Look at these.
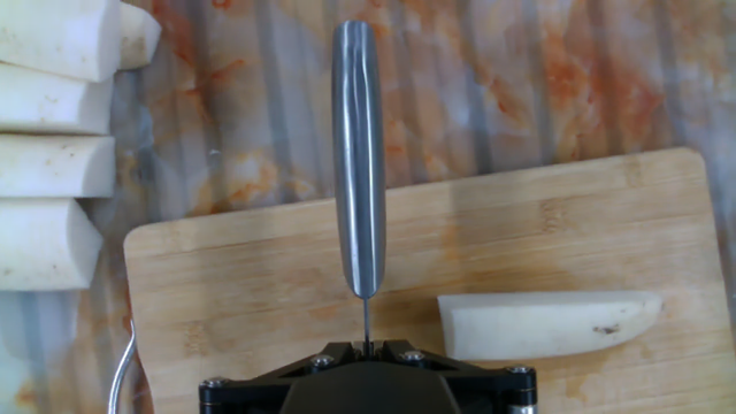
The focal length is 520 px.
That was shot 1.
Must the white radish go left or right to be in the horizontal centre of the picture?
Left.
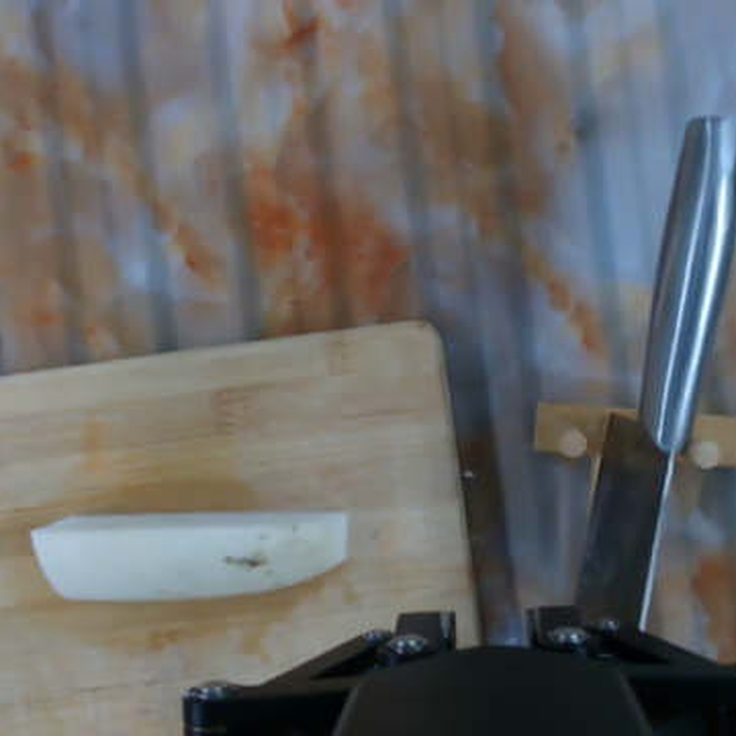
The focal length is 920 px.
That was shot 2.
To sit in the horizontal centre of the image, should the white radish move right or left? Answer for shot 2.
Right.
